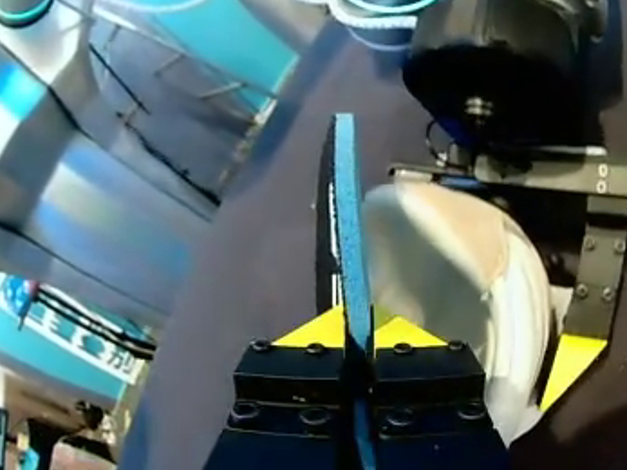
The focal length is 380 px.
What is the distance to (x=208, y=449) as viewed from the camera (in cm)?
29.0

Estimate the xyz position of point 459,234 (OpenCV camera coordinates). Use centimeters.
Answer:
(4.3, 0.1, 10.7)

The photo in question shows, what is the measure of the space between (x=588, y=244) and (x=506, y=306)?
0.199 feet

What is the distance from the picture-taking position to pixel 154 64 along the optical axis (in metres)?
1.961

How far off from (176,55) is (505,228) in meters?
2.376

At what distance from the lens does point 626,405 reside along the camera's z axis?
4.72 inches

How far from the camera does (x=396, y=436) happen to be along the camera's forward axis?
7.0cm

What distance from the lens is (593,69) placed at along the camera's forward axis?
196 mm

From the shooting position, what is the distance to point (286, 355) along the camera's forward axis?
91 millimetres

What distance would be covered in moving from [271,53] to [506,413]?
2.718m

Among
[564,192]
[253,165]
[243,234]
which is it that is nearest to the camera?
[564,192]

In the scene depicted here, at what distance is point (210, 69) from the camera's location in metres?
2.202

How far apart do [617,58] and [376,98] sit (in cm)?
23.0

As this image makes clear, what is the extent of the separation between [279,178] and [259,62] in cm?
230.9

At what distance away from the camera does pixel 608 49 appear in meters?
0.191

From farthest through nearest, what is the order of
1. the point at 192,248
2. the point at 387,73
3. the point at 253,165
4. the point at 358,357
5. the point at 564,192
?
the point at 192,248 > the point at 253,165 > the point at 387,73 > the point at 564,192 > the point at 358,357

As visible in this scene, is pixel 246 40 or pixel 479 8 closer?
pixel 479 8

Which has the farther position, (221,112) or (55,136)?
(221,112)

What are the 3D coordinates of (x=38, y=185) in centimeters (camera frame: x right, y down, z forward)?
(-46.8, -5.7, 51.8)

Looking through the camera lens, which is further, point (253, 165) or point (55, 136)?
point (55, 136)

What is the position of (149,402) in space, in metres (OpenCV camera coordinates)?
(-0.192, 0.199, 0.384)

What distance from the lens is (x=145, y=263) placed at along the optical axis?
0.690 metres

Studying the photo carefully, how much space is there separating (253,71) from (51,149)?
6.937 ft
